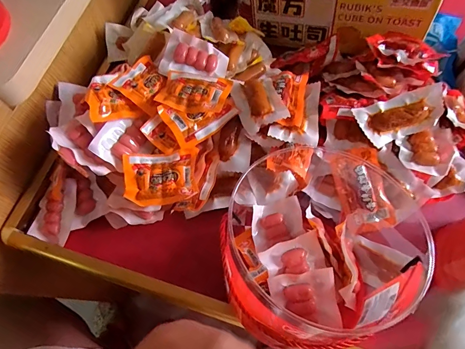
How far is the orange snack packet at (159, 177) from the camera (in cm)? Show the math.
Edges: (124, 179), (194, 179)
Physical span ≈ 8.8 cm
Apparent span = 194 - 124 = 70 px
Focal length ≈ 310 px
Depth = focal length · physical span / apparent span = 310 · 8.8 / 70 = 39.0 cm
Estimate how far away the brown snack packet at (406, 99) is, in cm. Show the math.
Edges: (354, 118), (447, 89)
Physical span ≈ 12.6 cm
Apparent span = √((447 - 354)² + (118 - 89)²) = 97 px
Depth = focal length · physical span / apparent span = 310 · 12.6 / 97 = 40.3 cm
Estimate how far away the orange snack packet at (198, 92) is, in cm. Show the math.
Edges: (161, 89), (226, 98)
Physical span ≈ 8.9 cm
Apparent span = √((226 - 161)² + (98 - 89)²) = 66 px
Depth = focal length · physical span / apparent span = 310 · 8.9 / 66 = 41.8 cm
